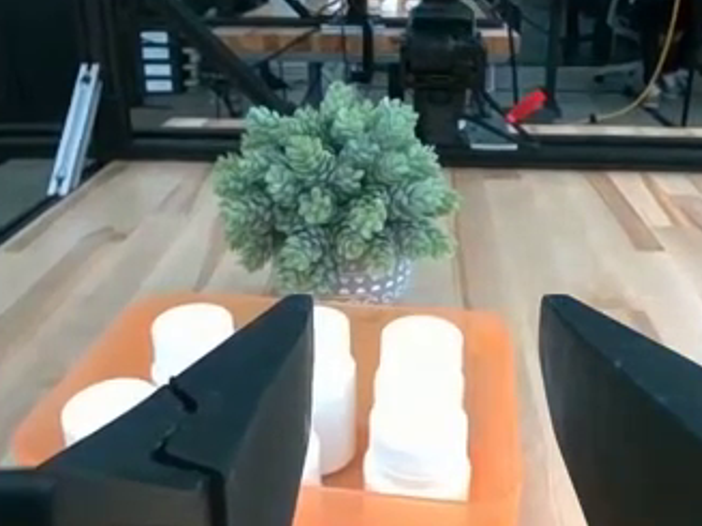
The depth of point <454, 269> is 52.8 centimetres.
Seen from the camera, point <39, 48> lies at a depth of 302.7 centimetres.
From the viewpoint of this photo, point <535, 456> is 34.7 centimetres away.
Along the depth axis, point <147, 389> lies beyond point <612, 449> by 18.8 centimetres.
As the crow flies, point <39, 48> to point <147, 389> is 319.3 centimetres.
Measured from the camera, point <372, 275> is 40.7 centimetres away.
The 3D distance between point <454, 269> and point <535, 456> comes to 20.3 centimetres.
